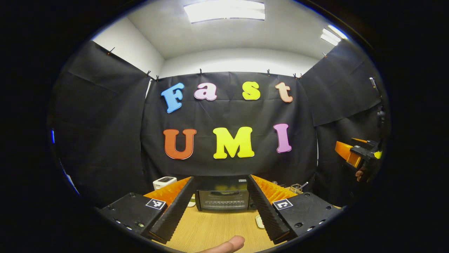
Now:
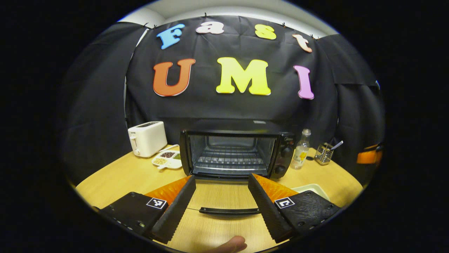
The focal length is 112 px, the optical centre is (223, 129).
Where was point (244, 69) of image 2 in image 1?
[233, 137]
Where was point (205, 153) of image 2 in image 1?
[208, 198]
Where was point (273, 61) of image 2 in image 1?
[256, 124]
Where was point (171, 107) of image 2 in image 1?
[181, 167]
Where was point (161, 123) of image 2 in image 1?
[175, 178]
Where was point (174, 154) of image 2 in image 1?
hidden
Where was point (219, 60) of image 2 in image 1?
[214, 131]
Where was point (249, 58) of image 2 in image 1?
[237, 126]
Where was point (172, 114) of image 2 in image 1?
[182, 172]
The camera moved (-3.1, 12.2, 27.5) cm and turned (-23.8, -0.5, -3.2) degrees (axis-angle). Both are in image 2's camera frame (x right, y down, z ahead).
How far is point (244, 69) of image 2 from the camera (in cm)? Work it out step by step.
Same point in image 1: (233, 137)
Lens distortion: too large to triangulate
Depth by eye ~ 59.4 cm
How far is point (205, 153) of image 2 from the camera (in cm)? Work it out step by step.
Same point in image 1: (208, 198)
Lens distortion: too large to triangulate
Depth by eye ~ 43.6 cm
